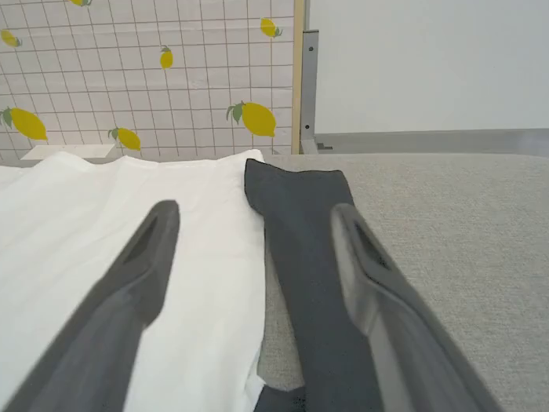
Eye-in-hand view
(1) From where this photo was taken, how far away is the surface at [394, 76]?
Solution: 1.028 metres.
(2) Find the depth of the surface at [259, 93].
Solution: 0.872 metres.
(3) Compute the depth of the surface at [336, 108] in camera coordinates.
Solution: 1.076 metres.
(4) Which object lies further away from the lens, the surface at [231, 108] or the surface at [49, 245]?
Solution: The surface at [231, 108].
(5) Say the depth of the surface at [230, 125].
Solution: 0.917 metres.
